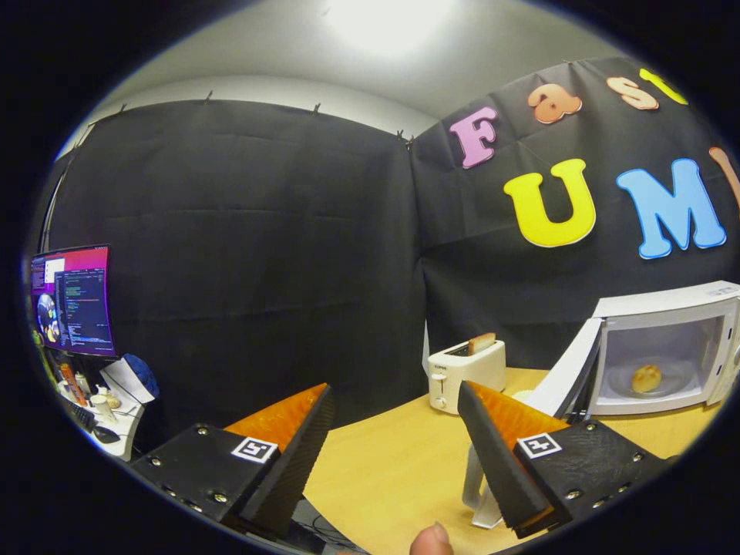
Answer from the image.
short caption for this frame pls Gripper facing a toaster and open microwave
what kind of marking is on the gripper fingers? Each finger has a black and white square fiducial-style tag.
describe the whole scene A fisheye view looks past two black and orange gripper fingers at a light wooden table with a cream toaster and an open white microwave holding a round, bread-like item. Black curtains cover the walls, with big colorful letters on the right one. A lit monitor and a cluttered white desk are off to the left.
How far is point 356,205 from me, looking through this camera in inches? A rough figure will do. 39 inches
